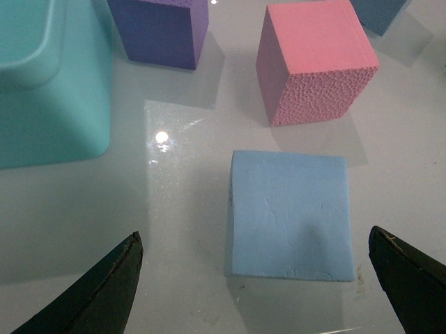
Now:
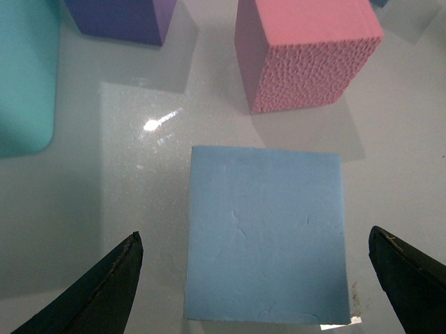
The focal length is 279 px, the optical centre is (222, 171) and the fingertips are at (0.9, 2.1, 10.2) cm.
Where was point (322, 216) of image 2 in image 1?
[332, 203]
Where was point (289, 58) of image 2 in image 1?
[304, 82]
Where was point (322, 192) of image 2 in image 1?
[332, 185]
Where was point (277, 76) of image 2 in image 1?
[294, 97]
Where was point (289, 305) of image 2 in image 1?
[309, 266]
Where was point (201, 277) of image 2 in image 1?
[244, 244]
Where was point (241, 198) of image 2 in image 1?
[271, 189]
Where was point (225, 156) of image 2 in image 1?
[258, 158]
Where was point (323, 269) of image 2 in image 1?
[334, 241]
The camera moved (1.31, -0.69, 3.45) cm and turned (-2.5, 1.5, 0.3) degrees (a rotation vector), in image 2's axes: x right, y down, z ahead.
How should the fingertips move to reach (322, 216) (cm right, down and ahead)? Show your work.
Same point in image 1: (332, 203)
Lens distortion: small
Without the rotation = (332, 203) rotated by (2.5, -1.5, -0.3) degrees = (323, 190)
Disparity in y = 190 - 216 = -26 px
Pixels from centre = 190 - 171 = 19 px
Depth = (focal length · move down - pixels from centre · move ahead) / disparity = (279 · (-0.69) - 19 · 3.45) / (-26) = (-192.51 - 65.55) / (-26) = -258.06 / (-26) = 9.9 cm
Right of the camera = (x - centre x) · depth / focal length = (322 - 222) · 9.9 / 279 = 3.5 cm
Down from the camera = (y - centre y) · depth / focal length = (216 - 171) · 9.9 / 279 = 1.6 cm
Offset = (right, down, depth) - fingertips = (3.5, 1.6, 9.9) - (0.9, 2.1, 10.2) = (2.6, -0.5, -0.3) cm
Between the fingers? maybe
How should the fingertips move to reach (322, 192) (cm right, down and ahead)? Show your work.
Same point in image 1: (332, 185)
Lens distortion: small
Without the rotation = (332, 185) rotated by (2.5, -1.5, -0.3) degrees = (324, 172)
Disparity in y = 172 - 192 = -20 px
Pixels from centre = 172 - 171 = 1 px
Depth = (focal length · move down - pixels from centre · move ahead) / disparity = (279 · (-0.69) - 1 · 3.45) / (-20) = (-192.51 - 3.45) / (-20) = -195.96 / (-20) = 9.8 cm
Right of the camera = (x - centre x) · depth / focal length = (322 - 222) · 9.8 / 279 = 3.5 cm
Down from the camera = (y - centre y) · depth / focal length = (192 - 171) · 9.8 / 279 = 0.7 cm
Offset = (right, down, depth) - fingertips = (3.5, 0.7, 9.8) - (0.9, 2.1, 10.2) = (2.6, -1.4, -0.4) cm
Between the fingers? maybe
